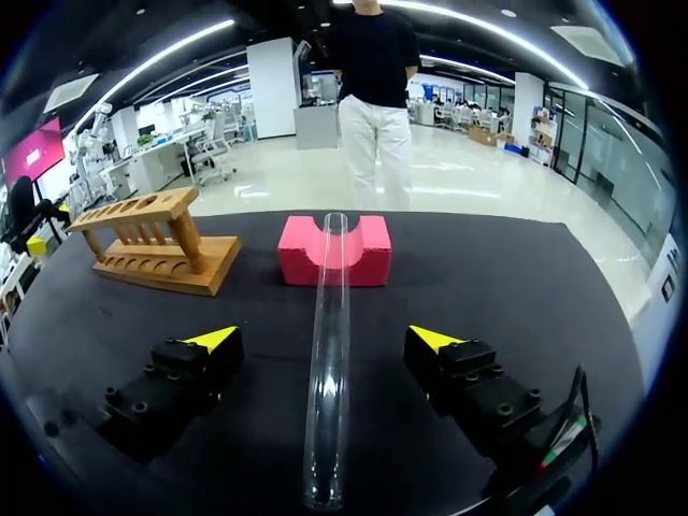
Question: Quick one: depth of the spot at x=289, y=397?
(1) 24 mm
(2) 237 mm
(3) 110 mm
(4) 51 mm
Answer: 3

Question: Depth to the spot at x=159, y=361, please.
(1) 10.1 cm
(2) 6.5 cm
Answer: 2

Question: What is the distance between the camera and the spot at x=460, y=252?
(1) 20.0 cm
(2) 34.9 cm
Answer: 1

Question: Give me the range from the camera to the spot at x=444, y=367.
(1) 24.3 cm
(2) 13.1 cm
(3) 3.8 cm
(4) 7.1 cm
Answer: 4

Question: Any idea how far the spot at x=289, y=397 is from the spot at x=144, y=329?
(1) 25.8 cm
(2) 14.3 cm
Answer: 2

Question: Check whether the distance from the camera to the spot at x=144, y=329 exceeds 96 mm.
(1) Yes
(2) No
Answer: 1

